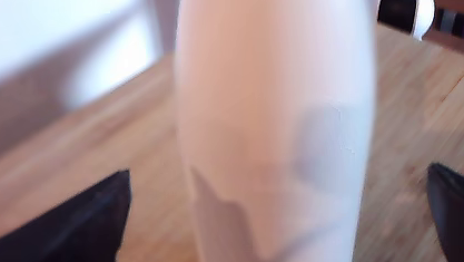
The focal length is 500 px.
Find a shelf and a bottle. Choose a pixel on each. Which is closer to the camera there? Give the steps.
Shelf: pixel (453, 100), depth ≈ 38.8 cm
Bottle: pixel (276, 89), depth ≈ 14.0 cm
Compare the depths: 14.0 < 38.8
Answer: bottle
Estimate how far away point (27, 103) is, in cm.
50.6
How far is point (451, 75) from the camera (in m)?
0.41
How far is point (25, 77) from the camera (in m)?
0.49
